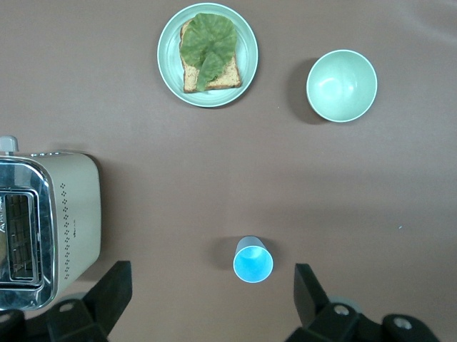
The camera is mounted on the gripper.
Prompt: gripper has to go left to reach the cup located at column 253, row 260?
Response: no

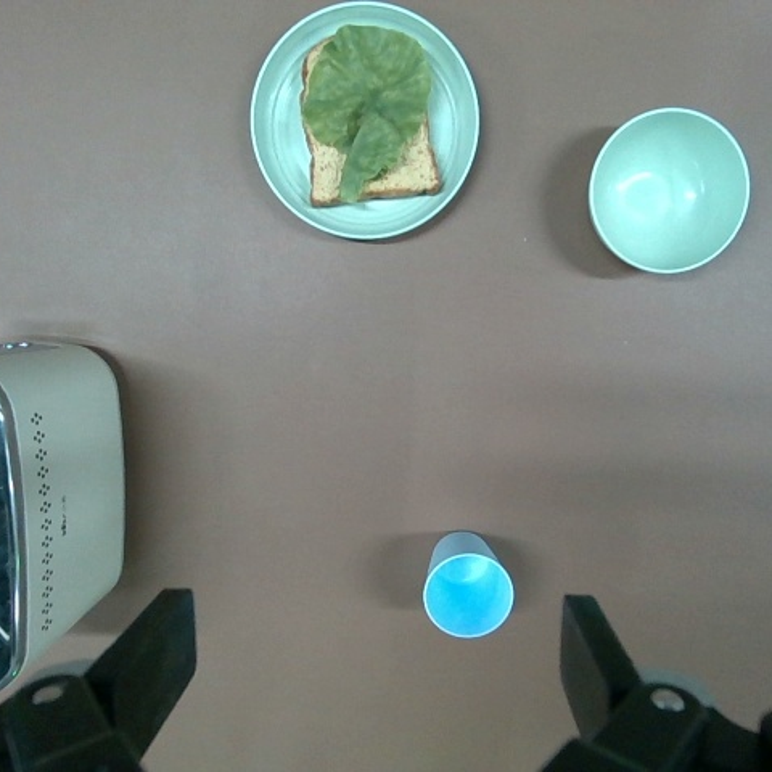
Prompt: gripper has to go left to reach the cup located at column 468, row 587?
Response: no

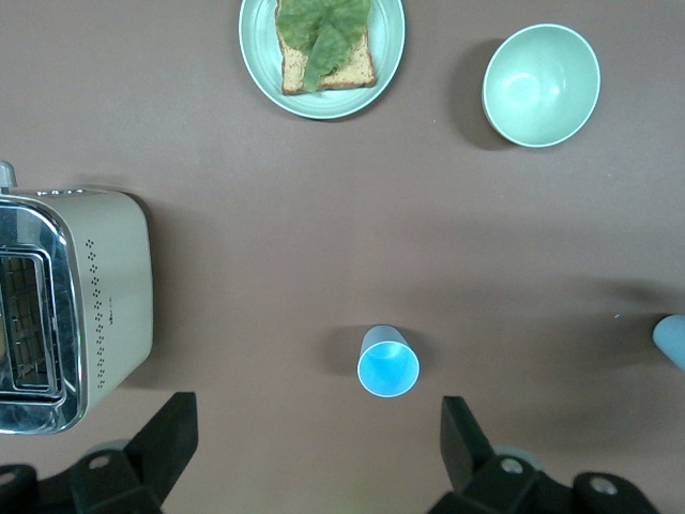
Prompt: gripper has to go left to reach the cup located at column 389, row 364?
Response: no

